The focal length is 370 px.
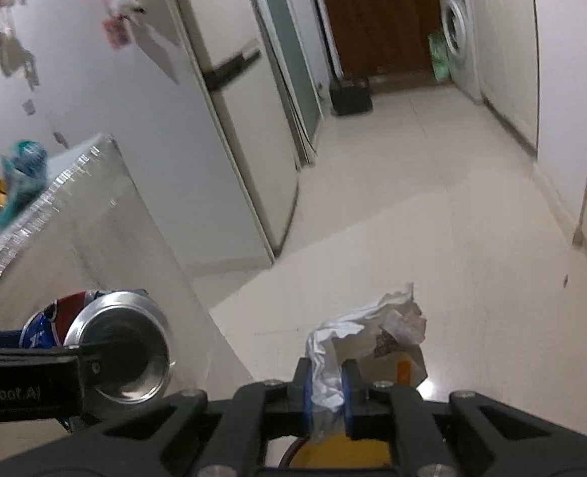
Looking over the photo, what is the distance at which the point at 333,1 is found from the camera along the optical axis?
2440 mm

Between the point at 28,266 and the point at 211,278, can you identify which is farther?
the point at 211,278

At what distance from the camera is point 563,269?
3.079ft

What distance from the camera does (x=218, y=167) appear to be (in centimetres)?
113.2

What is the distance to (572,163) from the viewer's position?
94.3 centimetres

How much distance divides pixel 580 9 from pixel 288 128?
1299 mm

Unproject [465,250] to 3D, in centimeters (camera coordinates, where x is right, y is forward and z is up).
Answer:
(56.0, 113.5, -3.0)

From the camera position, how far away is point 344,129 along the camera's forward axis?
86.10 inches

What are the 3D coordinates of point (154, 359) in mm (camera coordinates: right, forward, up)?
(-72, 174, -59)

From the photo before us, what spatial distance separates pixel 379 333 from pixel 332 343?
20mm

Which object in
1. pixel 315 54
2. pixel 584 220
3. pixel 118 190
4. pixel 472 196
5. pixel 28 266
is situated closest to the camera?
pixel 28 266

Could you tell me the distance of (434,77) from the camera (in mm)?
2592

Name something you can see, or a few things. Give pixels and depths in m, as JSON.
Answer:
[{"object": "crumpled wrapper", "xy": [372, 328], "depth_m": 0.138}]

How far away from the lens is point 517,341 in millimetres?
822

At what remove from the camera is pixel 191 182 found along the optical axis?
1179mm

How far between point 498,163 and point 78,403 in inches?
68.69

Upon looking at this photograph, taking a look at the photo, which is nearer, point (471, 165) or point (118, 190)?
point (118, 190)

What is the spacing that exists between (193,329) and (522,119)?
158.6 centimetres
